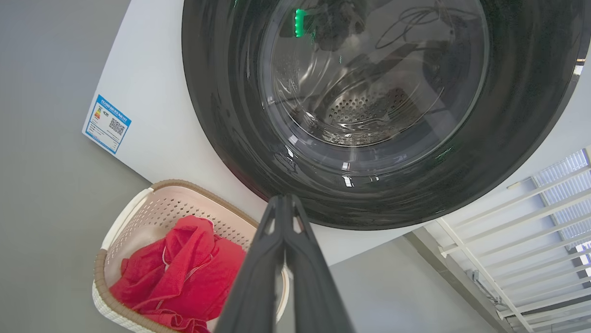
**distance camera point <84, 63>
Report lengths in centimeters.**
Its depth is about 50.6 cm.

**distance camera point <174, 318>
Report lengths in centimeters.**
Its depth is about 32.1 cm.

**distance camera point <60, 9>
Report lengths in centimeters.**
Its depth is about 51.4 cm.

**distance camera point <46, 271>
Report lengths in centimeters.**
Its depth is about 31.7 cm.

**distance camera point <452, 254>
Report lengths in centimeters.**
Its depth is about 143.3 cm.

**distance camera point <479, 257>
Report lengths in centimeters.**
Its depth is about 142.9 cm.

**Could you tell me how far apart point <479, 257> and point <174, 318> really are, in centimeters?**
About 170.9 cm, straight-line.

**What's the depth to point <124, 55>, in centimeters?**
32.9 cm, roughly.

